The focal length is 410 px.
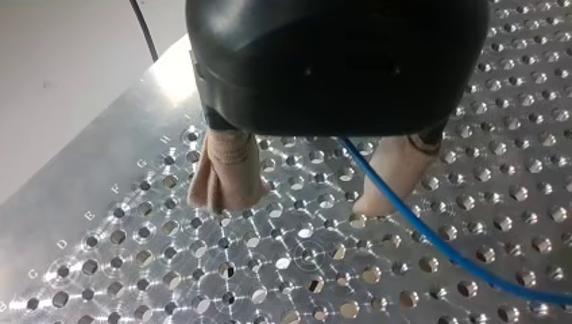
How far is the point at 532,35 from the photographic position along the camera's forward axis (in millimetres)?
264

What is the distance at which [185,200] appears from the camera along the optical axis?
9.02 inches

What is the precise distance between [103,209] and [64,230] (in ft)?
0.075

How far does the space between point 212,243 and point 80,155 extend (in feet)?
0.339

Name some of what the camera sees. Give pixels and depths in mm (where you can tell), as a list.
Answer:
- bench [101, 223]: 227 mm
- blue cable [424, 228]

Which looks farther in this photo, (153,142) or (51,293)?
(153,142)

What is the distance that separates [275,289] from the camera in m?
0.202

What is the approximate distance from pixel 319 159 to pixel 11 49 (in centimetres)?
137.2

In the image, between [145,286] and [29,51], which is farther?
[29,51]

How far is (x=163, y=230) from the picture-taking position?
22.2 cm

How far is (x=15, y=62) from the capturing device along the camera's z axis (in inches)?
47.59

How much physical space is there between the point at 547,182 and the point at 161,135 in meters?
0.219

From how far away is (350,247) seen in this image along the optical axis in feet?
0.685

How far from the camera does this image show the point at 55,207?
0.233 m

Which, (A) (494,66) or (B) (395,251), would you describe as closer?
(B) (395,251)

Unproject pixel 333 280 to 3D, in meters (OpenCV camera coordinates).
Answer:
(0.021, 0.052, 0.202)

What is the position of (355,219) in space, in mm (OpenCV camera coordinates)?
(34, 24, 216)

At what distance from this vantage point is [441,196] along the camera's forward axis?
0.714 feet
